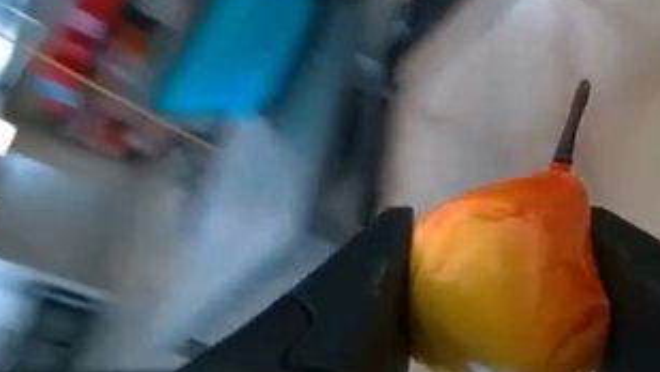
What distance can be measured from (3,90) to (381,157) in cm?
427.5

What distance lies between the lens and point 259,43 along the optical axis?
440 millimetres

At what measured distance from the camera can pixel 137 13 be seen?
3017 millimetres

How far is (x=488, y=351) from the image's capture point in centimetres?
8.9

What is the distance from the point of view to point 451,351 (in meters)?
0.091

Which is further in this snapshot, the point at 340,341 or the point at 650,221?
the point at 650,221

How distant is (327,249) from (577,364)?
0.827 ft

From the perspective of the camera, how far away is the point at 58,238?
189.73 inches

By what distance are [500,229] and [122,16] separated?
122.33 inches

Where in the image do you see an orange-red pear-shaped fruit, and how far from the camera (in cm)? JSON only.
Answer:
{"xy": [513, 291], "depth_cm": 8.7}

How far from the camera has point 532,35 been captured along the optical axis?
512 millimetres

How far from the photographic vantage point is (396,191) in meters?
0.636

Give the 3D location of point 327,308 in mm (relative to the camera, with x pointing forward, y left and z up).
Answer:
(73, 0, -12)

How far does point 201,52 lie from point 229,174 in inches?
5.14

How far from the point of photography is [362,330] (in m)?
0.069

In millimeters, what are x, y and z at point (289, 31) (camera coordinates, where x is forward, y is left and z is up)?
(446, 25, 100)

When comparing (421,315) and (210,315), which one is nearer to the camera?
(421,315)

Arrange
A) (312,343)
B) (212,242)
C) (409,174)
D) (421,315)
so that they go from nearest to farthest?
(312,343), (421,315), (212,242), (409,174)
